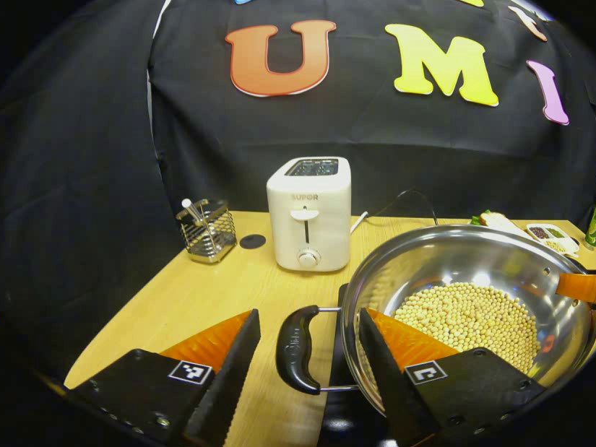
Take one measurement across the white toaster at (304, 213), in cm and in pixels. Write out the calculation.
Physical size ~ 10.8 cm
Opposite edges: (269, 213), (350, 213)
Size in pixels = 350 - 269 = 81 px
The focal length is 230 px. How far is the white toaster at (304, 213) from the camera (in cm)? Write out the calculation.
Depth = focal length * physical size / size in pixels = 230 * 10.8 / 81 = 30.7 cm
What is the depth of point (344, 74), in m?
0.470
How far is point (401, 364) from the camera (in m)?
0.076
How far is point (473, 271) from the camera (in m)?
0.225
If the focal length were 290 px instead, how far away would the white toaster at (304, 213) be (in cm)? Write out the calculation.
Depth = focal length * physical size / size in pixels = 290 * 10.8 / 81 = 38.7 cm
